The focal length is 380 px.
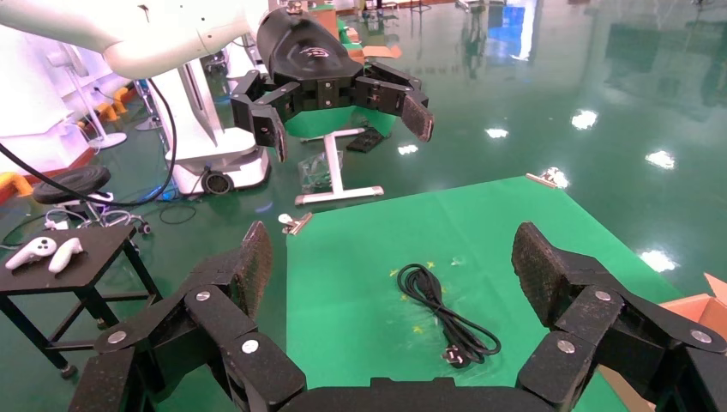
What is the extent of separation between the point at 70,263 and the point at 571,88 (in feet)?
5.006

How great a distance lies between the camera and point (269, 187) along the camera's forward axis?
3.044ft

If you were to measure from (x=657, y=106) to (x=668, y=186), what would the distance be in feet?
1.735

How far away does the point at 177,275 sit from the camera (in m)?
0.691

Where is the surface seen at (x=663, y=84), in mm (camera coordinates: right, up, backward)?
(1082, 456, -1343)

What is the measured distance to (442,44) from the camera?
203.0 centimetres

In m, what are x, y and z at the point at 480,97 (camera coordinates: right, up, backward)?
(0.414, 0.407, -1.348)

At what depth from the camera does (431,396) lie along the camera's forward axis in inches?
2.66

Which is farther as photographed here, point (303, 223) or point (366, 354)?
point (303, 223)

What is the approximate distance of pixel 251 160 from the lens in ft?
3.149

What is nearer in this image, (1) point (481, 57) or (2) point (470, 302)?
(2) point (470, 302)

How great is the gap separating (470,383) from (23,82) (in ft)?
7.977

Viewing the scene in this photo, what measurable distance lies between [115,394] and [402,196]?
2.538 feet

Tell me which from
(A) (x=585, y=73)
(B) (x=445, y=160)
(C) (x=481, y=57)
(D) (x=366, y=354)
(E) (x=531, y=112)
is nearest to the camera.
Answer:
(D) (x=366, y=354)

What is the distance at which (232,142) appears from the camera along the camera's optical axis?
0.956 m

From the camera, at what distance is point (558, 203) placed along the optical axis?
76.4 centimetres

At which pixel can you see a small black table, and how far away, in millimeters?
(92, 265), 532 millimeters

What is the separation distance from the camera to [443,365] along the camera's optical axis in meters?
0.484
